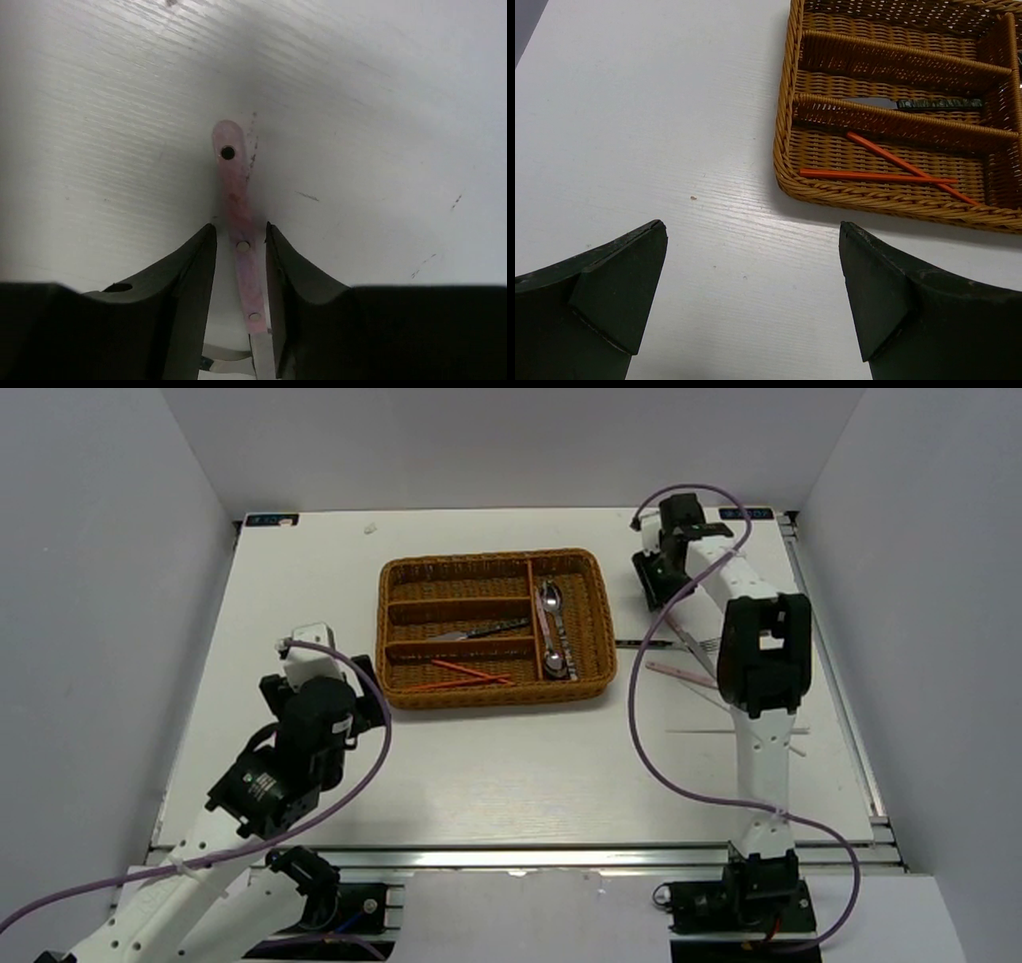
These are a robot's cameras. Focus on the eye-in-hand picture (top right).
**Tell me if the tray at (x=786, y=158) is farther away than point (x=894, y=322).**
Yes

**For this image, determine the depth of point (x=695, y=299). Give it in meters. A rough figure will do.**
Around 0.32 meters

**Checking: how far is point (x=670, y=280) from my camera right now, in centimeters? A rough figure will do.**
Around 33 centimeters

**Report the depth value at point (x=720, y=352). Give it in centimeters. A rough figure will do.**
Around 31 centimeters

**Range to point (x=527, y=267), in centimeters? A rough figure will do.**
Around 32 centimeters

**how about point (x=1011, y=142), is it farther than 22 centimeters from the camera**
Yes

